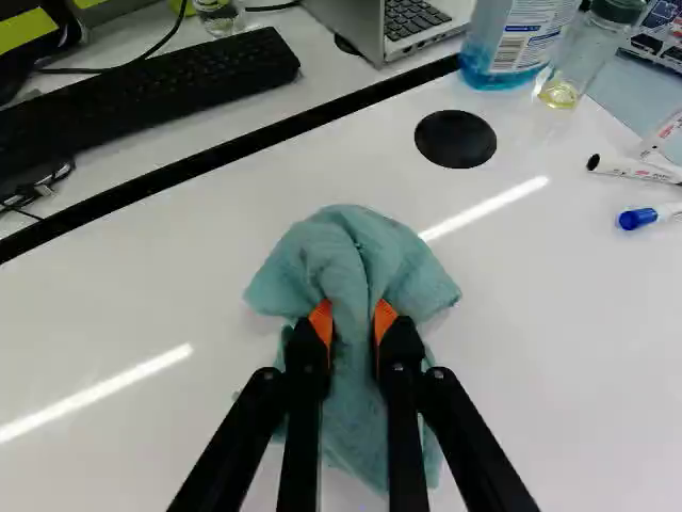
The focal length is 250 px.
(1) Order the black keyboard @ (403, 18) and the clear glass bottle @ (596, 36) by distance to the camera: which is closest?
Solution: the clear glass bottle
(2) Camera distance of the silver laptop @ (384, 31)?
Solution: about 284 millimeters
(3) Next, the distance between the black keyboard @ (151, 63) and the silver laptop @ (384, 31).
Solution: about 289 millimeters
